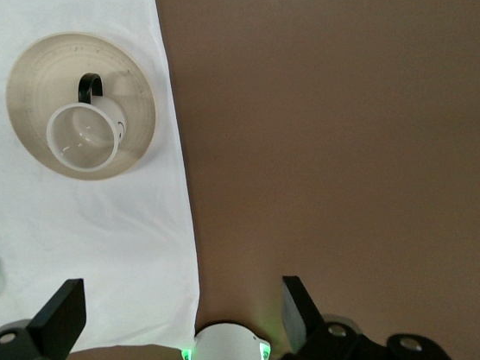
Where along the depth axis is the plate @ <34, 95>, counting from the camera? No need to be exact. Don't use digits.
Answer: Five hundred seven millimetres.
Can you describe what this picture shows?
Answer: Seen from above, a mug lies tipped over on a round beige plate on a white cloth covering part of a brown surface, with black gripper fingers at the bottom edge.
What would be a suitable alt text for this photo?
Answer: A white mug lies on its side on a cream plate, which rests on a white cloth over a brown surface.
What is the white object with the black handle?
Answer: It is a mug.
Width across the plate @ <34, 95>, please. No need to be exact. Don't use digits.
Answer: Two hundred twenty-five millimetres.
